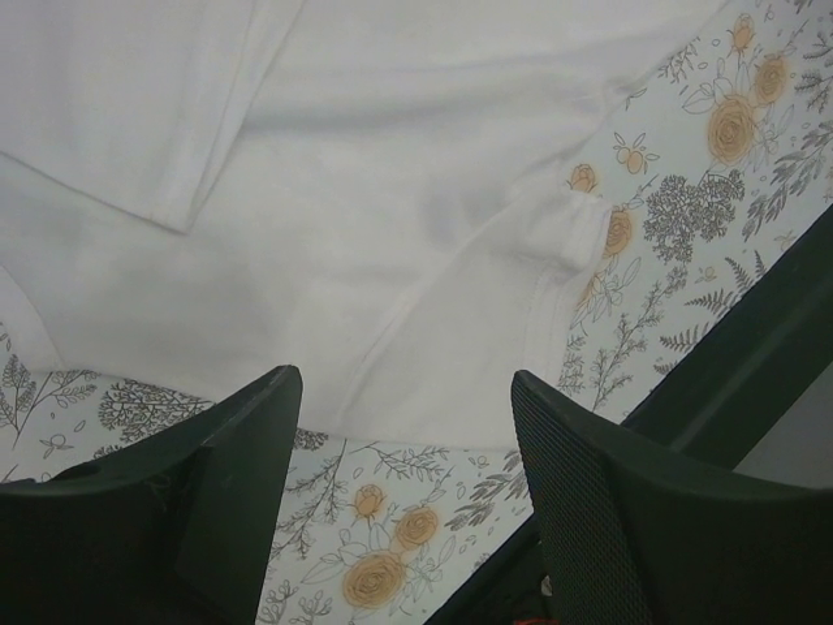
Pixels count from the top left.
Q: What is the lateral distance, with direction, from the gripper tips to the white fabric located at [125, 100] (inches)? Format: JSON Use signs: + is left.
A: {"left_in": 4.5}
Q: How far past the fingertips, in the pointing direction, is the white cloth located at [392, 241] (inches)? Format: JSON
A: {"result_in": 4.5}
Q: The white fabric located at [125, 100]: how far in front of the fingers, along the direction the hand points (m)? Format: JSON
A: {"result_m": 0.117}
